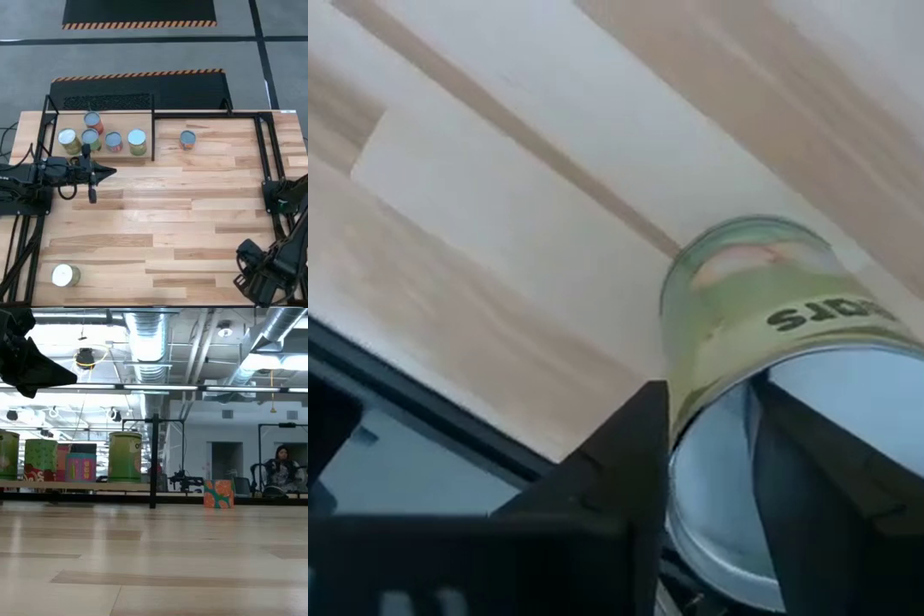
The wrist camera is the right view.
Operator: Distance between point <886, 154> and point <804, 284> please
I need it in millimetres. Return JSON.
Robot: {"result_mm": 82}
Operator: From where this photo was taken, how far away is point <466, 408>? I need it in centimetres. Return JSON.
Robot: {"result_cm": 22.6}
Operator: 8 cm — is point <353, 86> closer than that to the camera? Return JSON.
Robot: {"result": false}
